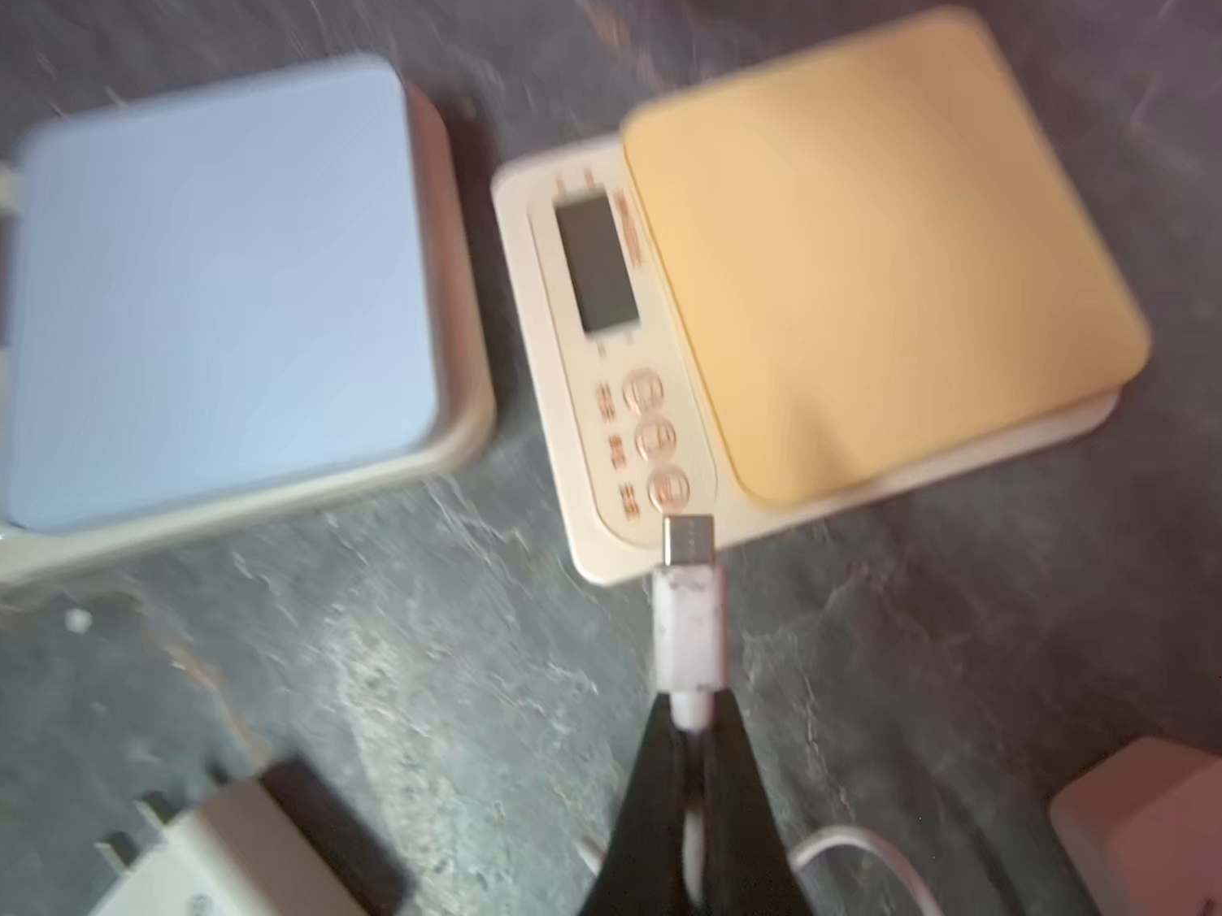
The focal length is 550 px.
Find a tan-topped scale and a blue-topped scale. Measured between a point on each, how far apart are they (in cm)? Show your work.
Tan-topped scale: at (878, 262), depth ≈ 16.6 cm
Blue-topped scale: at (219, 296), depth ≈ 16.9 cm
Gap across the image ≈ 20.2 cm
Depth gap = 16.9 - 16.6 = 0.3 cm
Distance = √(gap across the image² + depth gap²) = √(20.2² + 0.3²) = 20.2 cm
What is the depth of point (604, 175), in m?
0.19
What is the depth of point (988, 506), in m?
0.18
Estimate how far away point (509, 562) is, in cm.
18.1
